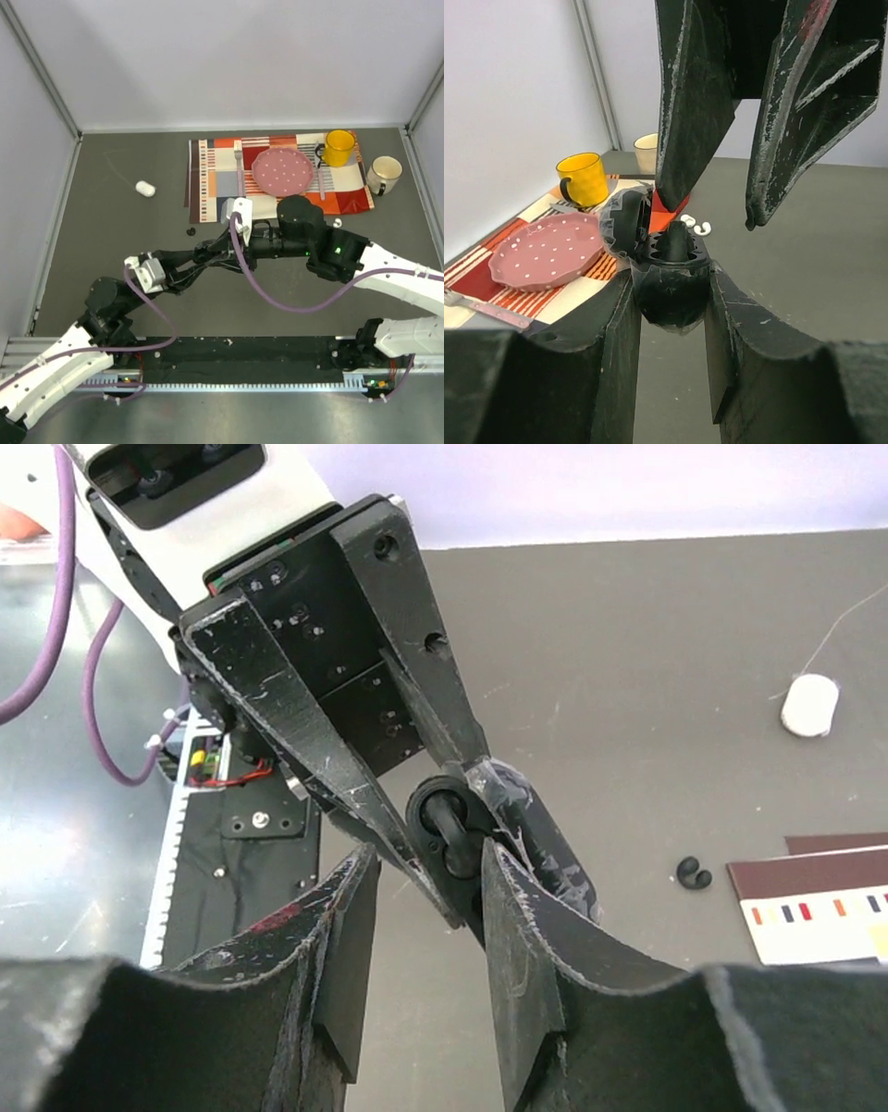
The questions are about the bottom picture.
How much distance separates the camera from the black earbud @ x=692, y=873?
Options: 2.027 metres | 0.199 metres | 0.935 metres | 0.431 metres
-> 0.431 metres
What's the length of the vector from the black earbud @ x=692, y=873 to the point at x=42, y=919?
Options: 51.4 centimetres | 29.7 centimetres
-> 51.4 centimetres
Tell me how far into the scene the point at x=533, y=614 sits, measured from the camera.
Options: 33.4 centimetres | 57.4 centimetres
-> 57.4 centimetres
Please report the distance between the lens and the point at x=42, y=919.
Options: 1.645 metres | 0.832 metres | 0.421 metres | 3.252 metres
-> 0.421 metres
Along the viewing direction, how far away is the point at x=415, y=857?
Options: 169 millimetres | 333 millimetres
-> 169 millimetres
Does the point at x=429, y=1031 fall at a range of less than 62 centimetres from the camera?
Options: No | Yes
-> Yes
